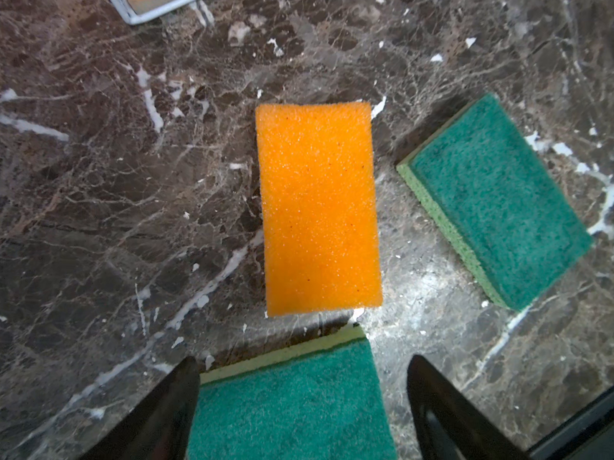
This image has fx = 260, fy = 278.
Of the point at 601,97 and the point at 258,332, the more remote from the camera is the point at 601,97.
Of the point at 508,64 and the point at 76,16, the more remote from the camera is the point at 508,64.
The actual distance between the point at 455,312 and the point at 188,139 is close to 0.210 m.
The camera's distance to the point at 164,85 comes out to 0.162 m.
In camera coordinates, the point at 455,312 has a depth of 0.183 m.
